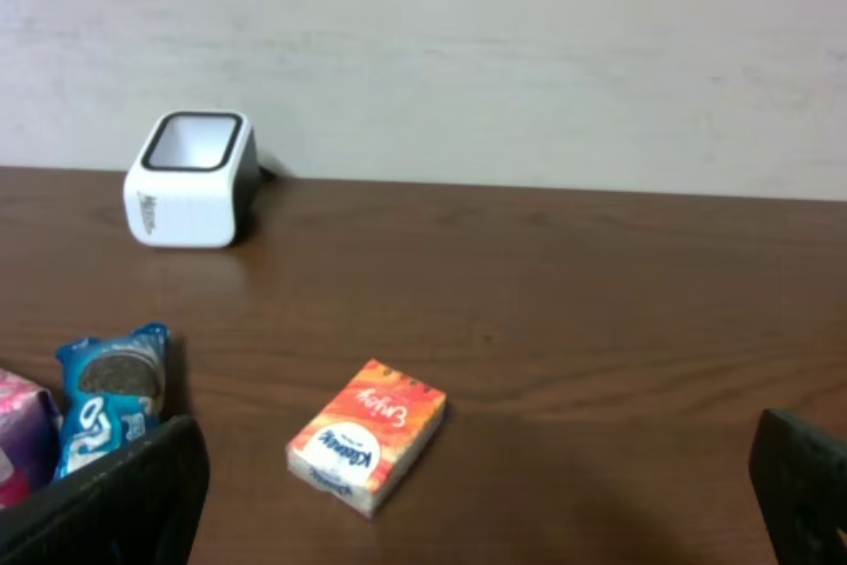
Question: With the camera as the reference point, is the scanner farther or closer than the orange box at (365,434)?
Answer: Farther

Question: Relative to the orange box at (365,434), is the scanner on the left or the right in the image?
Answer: Left

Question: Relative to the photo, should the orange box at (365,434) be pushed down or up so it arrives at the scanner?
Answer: Up

